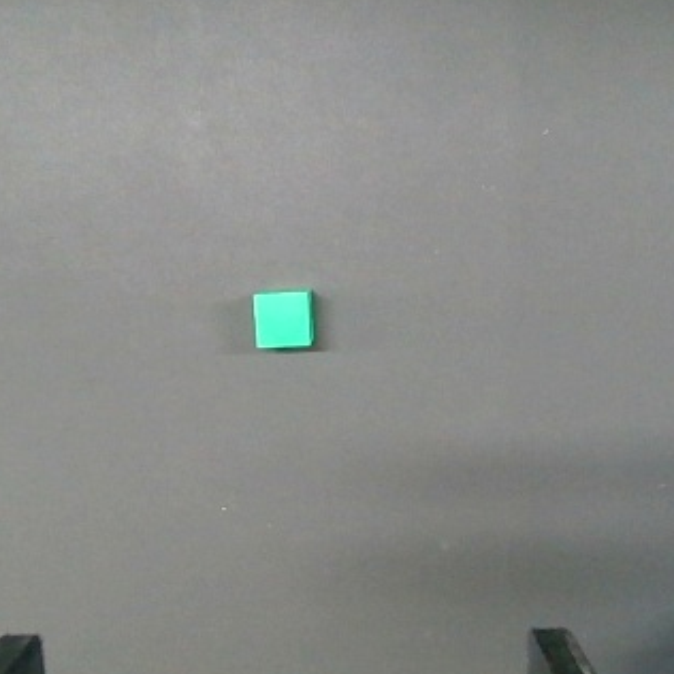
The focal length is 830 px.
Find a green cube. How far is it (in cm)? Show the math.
Position in the image: (284, 312)
Opposite edges: (254, 319), (312, 319)
Apparent size = 312 − 254 = 58 px
True size ≈ 3.8 cm
Depth = focal length × true size ÷ apparent size = 830 × 3.8 ÷ 58 = 54.4 cm
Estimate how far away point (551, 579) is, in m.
0.587
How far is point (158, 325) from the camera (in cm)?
57.2
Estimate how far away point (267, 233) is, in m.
0.561
